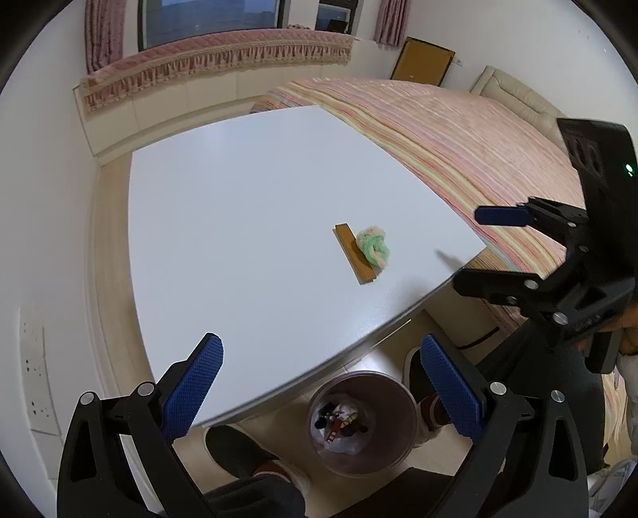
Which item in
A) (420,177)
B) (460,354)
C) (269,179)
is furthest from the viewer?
(420,177)

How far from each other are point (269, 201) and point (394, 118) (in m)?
0.60

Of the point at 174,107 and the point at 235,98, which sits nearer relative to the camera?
the point at 174,107

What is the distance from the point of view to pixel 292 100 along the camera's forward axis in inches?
26.74

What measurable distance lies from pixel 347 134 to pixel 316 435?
0.62 metres

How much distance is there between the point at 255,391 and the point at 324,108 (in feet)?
2.44

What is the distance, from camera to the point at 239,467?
0.38 metres

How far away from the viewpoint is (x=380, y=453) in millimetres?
396

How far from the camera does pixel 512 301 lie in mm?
99

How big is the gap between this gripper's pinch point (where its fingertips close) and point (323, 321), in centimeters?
4.0

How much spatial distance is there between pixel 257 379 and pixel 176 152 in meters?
0.31

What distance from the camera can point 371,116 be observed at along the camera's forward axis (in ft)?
1.95

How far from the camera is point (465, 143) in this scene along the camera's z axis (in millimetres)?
601

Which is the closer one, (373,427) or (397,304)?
(397,304)

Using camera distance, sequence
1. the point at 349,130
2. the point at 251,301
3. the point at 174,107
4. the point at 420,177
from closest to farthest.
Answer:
the point at 251,301 → the point at 349,130 → the point at 420,177 → the point at 174,107

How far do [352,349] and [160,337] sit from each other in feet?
0.46

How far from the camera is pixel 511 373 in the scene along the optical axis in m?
0.24

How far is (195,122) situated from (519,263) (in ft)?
5.86

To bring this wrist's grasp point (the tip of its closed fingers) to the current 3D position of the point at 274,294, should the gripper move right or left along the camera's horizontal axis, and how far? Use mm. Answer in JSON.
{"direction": "left", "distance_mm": 35}

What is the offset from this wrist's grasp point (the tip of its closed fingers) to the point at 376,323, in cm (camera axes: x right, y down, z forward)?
(4.0, 0.5, 4.4)

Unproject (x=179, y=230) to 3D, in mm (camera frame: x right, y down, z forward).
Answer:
(-131, -36, 197)

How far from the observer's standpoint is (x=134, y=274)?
0.17 meters

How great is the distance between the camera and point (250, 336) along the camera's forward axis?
15.7 centimetres

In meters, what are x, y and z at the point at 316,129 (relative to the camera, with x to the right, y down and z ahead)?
(-0.009, -0.215, 0.331)

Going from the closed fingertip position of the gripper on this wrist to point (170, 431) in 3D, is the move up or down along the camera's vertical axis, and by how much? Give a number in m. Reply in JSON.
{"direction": "down", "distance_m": 0.018}

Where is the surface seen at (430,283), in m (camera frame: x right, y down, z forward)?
(0.096, 0.012, 0.202)
